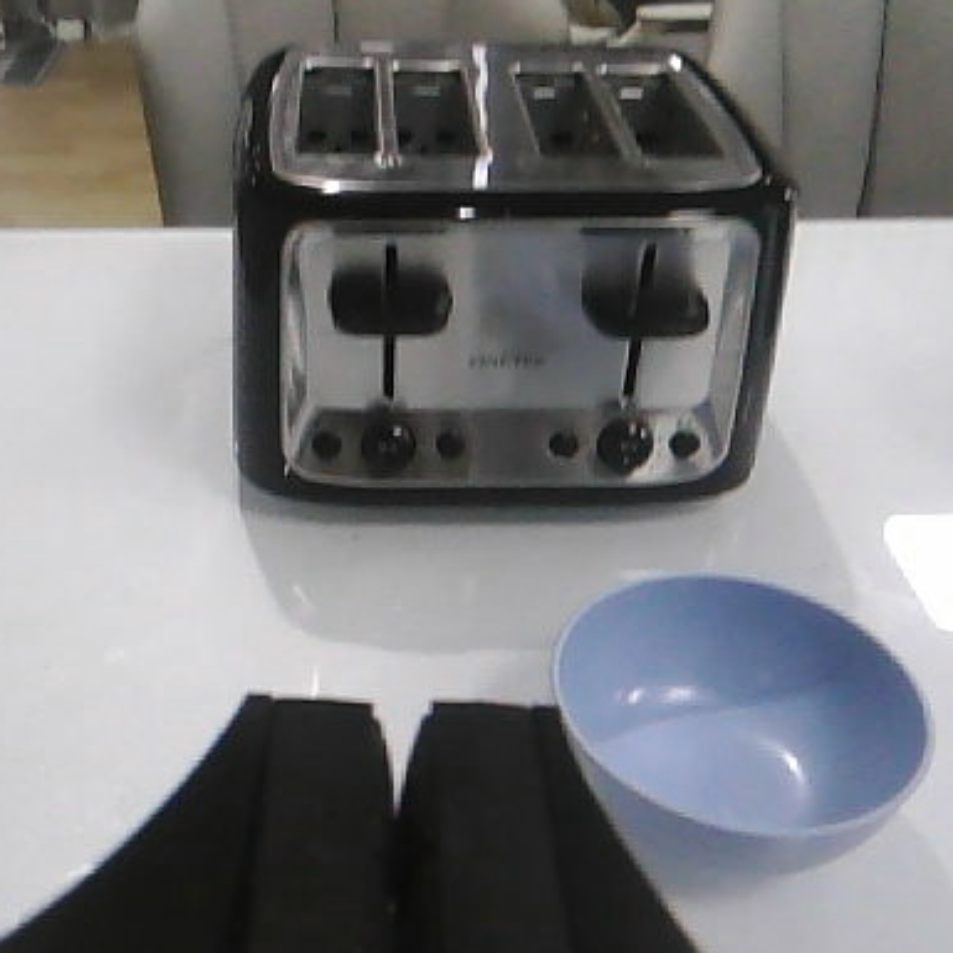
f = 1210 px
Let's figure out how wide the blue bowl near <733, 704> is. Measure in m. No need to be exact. 0.13m.
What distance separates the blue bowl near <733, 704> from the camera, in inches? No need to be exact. 20in.
